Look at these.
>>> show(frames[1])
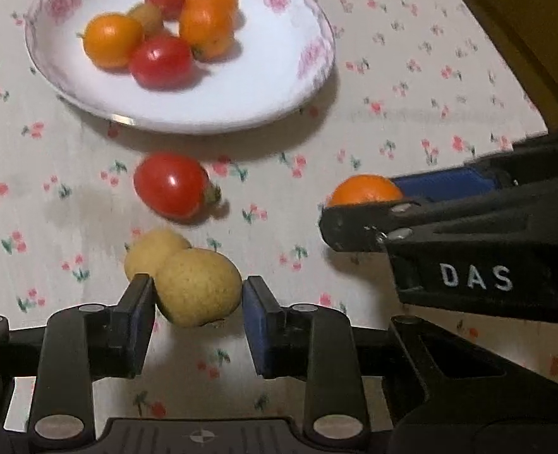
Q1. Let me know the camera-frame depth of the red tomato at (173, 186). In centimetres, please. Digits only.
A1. 21.0

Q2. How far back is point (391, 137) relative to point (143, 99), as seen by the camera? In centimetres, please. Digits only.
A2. 4.0

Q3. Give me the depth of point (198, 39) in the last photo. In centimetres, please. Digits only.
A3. 26.0

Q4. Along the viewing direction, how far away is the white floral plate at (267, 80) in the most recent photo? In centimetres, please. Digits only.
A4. 28.2

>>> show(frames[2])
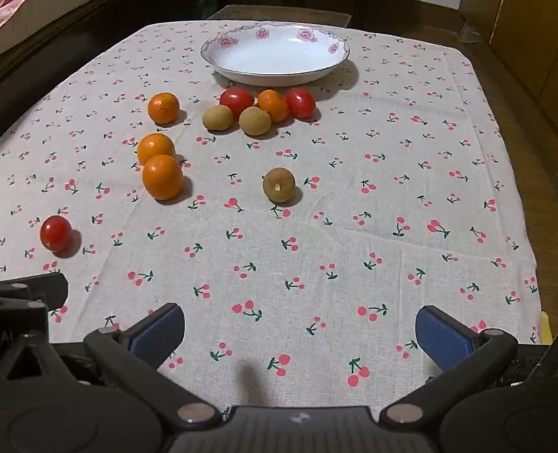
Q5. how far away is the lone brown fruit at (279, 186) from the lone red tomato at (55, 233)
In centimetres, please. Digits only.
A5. 18.1

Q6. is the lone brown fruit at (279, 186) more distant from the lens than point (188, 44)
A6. No.

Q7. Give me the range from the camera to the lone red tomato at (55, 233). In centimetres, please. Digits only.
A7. 23.7

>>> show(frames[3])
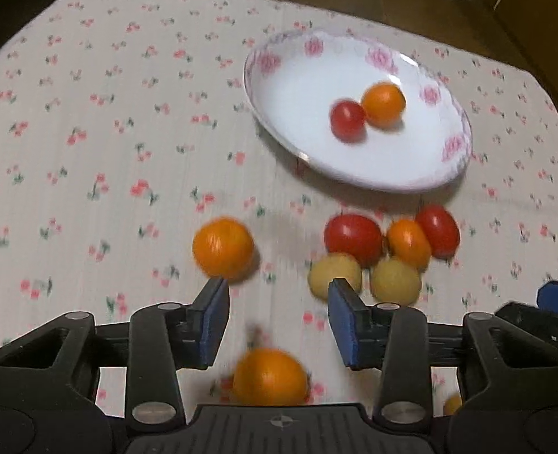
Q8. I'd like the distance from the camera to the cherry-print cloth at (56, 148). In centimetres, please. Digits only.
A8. 26.1

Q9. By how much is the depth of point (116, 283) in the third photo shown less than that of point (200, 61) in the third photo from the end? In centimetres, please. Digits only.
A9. 5.7

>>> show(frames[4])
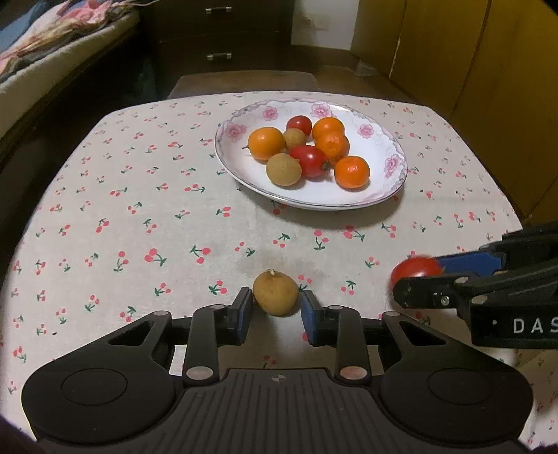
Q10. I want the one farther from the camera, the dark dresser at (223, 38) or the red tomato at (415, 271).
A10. dark dresser

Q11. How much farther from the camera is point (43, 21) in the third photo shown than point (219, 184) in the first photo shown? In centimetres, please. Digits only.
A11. 9.2

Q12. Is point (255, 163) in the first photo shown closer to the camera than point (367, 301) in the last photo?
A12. No.

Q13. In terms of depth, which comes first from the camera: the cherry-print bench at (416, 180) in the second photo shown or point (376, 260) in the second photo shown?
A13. point (376, 260) in the second photo shown

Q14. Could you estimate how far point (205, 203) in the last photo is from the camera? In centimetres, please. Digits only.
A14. 22.3

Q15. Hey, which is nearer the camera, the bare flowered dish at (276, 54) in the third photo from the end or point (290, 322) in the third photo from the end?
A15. point (290, 322) in the third photo from the end

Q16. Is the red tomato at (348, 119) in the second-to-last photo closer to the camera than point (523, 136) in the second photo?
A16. Yes.

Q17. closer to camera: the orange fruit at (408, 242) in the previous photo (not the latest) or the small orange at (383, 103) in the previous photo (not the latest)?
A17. orange fruit

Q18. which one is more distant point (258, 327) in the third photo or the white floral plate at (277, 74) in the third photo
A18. white floral plate at (277, 74) in the third photo

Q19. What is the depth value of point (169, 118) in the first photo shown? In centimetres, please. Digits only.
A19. 25.0

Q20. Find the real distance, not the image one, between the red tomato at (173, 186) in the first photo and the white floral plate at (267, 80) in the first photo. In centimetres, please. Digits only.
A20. 10.9

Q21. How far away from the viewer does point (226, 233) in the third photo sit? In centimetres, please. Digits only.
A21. 22.7

